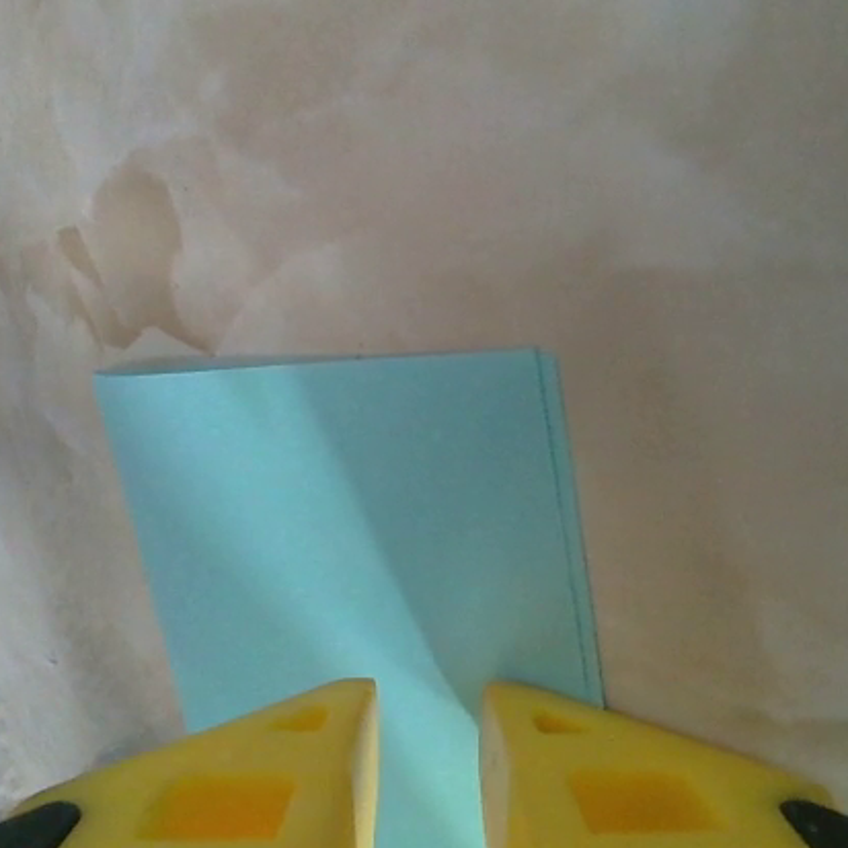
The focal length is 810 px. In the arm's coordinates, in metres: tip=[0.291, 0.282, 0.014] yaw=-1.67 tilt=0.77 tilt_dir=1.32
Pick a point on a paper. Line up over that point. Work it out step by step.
Paper: pixel (352, 510)
Spot straight below the gripper: (461, 704)
Offset right in the image ≈ -0.018 m
Offset up in the image ≈ 0.019 m
Image right, in the arm's axes = (cos(yaw), sin(yaw)) = (cos(-1.67), sin(-1.67)) = (-0.099, -0.995)
Image up, in the arm's axes = (-sin(yaw), cos(yaw)) = (0.995, -0.099)
Move = offset right * image right + offset up * image up = -0.018 * (-0.099, -0.995) + 0.019 * (0.995, -0.099) = (0.021, 0.016) m
Target = tip + move = (0.291, 0.282) + (0.021, 0.016) = (0.312, 0.298) m
Length of the move = sqrt(0.021^2 + 0.016^2) = 0.026 m
Lined up already (within 0.02 m)? 0.026 >= 0.02, so no
